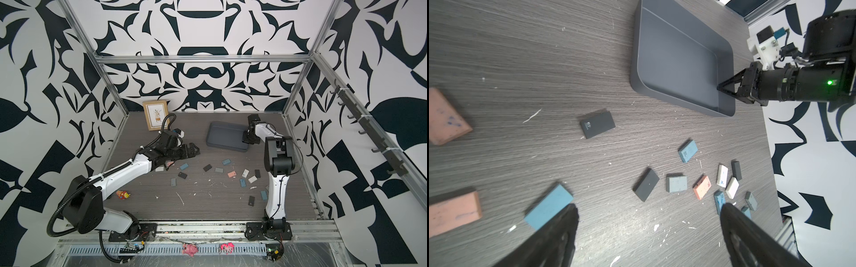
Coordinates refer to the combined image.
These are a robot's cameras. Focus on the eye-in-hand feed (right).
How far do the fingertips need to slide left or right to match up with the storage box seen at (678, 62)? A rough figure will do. Around 7 cm to the right.
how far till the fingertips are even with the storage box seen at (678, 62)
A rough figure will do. 30 cm more.
